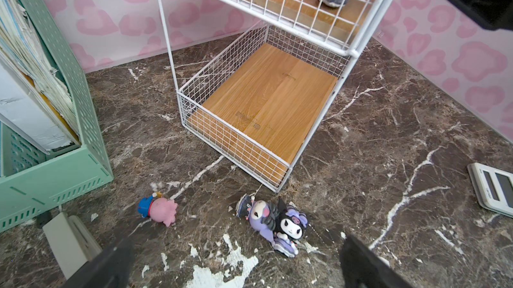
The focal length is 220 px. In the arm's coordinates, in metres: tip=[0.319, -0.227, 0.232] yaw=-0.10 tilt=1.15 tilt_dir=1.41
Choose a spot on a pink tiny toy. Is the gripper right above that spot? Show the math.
Pink tiny toy: at (157, 208)
Spot straight below the gripper: (214, 286)
Gap right in the picture ≈ -0.081 m
Gap up in the picture ≈ 0.079 m
Picture right, in the arm's axes = (cos(yaw), sin(yaw)) = (cos(-0.10), sin(-0.10)) = (0.995, -0.100)
Picture up, in the arm's axes = (-sin(yaw), cos(yaw)) = (0.100, 0.995)
Move = gap right × picture right + gap up × picture up = -0.081 × (0.995, -0.100) + 0.079 × (0.100, 0.995) = (-0.073, 0.087) m
New position = tip + move = (0.319, -0.227) + (-0.073, 0.087) = (0.246, -0.140) m
Distance to move = √((-0.073)² + 0.087²) = 0.114 m
Lined up (within 0.02 m)? 0.114 ≥ 0.02, so no
